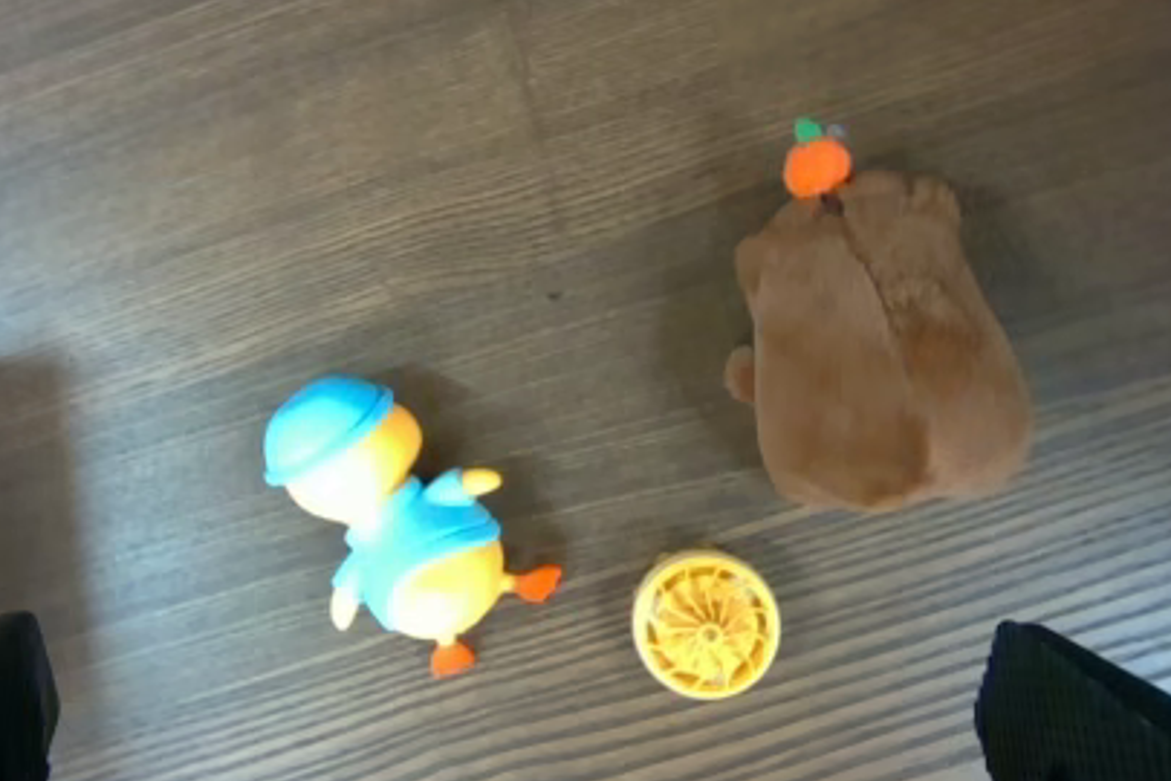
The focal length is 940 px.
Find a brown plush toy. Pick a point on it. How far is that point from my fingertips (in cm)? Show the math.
Where the fingertips would meet: at (521, 662), depth ≈ 9.5 cm
Brown plush toy: at (874, 368), depth ≈ 27.2 cm
Ahead = object depth - fingertip depth = 27.2 - 9.5 = 17.7 cm
Right of the fingertips ≈ 10.2 cm
Down from the fingertips ≈ -2.0 cm
Straight-line distance = √(ahead² + right² + down²) = √(17.7² + 10.2² + (-2.0)²) = 20.5 cm
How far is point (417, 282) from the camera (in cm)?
37.3
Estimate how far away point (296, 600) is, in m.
0.368
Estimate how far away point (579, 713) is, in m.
0.355
